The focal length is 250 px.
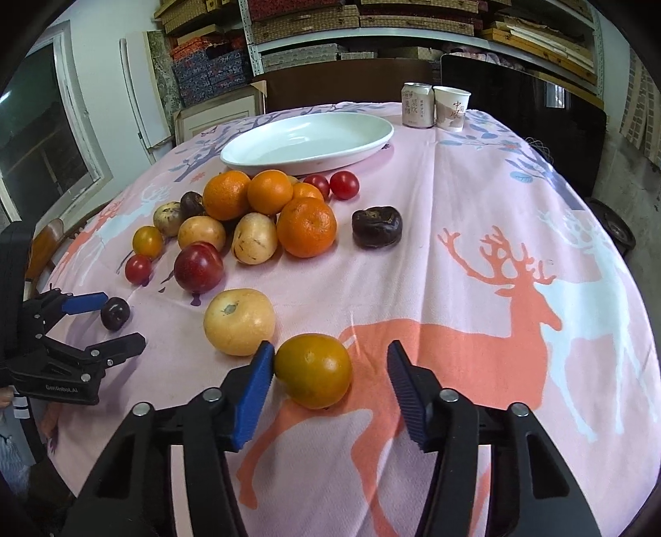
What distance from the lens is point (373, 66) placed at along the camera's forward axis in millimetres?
850

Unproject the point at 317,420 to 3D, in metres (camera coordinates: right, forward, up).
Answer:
(-0.007, 0.116, -0.071)

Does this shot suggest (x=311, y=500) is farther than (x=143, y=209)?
No

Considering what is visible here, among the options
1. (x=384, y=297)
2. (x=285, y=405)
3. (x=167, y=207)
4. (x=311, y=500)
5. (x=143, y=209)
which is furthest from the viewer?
(x=143, y=209)

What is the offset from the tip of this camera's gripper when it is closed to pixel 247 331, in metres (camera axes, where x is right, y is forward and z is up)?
(-0.046, 0.000, 0.010)

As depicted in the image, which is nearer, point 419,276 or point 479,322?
point 479,322

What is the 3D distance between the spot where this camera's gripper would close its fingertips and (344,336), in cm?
2.1

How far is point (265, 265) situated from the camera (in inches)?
7.82

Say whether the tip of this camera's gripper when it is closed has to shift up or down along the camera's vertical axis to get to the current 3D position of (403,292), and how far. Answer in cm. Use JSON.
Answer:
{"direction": "up", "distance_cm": 3.0}

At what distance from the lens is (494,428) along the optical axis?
0.061 meters

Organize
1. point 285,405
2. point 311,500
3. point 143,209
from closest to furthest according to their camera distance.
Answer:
point 311,500 → point 285,405 → point 143,209

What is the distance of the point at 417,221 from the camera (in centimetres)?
20.9

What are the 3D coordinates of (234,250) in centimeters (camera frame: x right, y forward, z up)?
(-7.4, 18.3, 2.4)

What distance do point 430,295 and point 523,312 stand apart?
7.1 cm

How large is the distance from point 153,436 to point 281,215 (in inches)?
6.41

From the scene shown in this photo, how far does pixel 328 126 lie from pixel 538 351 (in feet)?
1.484

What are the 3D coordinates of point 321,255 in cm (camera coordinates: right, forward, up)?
(-0.8, 19.8, 2.1)

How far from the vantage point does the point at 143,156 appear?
1059 millimetres

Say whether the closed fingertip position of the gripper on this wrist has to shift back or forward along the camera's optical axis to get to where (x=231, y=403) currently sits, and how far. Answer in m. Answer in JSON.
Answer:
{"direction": "back", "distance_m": 0.056}

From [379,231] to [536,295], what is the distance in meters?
0.132

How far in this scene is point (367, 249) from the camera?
19.6 centimetres

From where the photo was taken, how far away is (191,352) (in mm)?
150

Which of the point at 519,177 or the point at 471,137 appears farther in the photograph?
the point at 471,137

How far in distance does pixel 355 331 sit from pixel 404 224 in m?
0.110

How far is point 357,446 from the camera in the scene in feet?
0.343

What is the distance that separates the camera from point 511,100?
69.5 cm

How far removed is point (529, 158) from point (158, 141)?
1.758 meters
